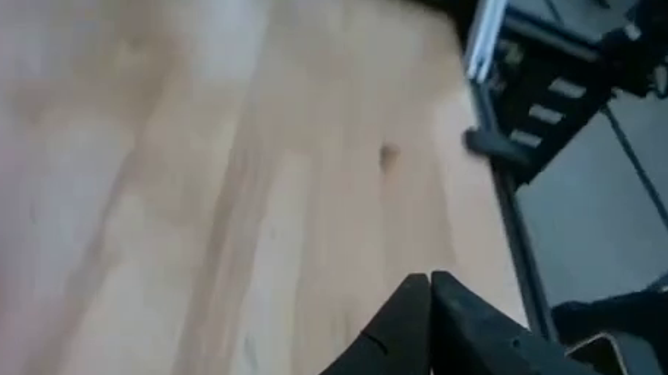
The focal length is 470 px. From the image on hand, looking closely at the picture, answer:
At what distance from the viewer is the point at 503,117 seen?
591mm

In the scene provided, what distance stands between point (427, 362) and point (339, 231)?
198 millimetres

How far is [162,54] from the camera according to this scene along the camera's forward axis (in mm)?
315

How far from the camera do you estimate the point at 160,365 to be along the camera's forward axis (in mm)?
185

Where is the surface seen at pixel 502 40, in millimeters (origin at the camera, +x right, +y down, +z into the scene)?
(192, -169, 529)

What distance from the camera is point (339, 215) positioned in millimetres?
270

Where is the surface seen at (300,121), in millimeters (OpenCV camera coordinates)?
(-21, -43, 315)

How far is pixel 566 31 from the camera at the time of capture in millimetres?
558

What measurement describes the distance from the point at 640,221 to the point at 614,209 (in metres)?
0.13

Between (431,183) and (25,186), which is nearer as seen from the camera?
(25,186)

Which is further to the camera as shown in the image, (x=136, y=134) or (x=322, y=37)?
(x=322, y=37)

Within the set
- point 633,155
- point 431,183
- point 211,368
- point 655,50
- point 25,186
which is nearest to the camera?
point 211,368

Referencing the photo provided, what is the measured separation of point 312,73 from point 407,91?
81mm

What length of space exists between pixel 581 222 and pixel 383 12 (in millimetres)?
1531

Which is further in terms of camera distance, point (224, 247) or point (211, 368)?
point (224, 247)

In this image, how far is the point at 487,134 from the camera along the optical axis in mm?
369

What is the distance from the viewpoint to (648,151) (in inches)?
89.03

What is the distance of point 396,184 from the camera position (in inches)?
11.98

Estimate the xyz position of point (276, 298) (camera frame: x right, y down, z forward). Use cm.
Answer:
(-2.6, 5.2, 22.1)

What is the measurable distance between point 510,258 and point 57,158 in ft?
0.84

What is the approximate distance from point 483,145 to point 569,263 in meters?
1.36

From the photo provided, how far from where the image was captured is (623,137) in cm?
229.5

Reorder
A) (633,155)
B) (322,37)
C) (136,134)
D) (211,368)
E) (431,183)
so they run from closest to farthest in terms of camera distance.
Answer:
(211,368) < (136,134) < (431,183) < (322,37) < (633,155)
